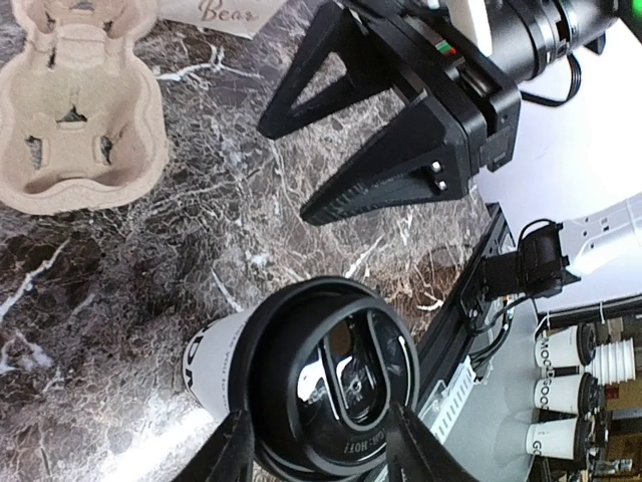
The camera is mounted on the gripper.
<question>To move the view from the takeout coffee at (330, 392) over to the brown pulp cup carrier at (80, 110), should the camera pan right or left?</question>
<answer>Left</answer>
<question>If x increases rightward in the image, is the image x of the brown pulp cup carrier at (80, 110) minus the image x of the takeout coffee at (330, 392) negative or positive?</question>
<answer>Negative</answer>
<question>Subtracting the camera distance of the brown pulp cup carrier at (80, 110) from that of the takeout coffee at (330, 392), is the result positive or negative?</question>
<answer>Negative</answer>
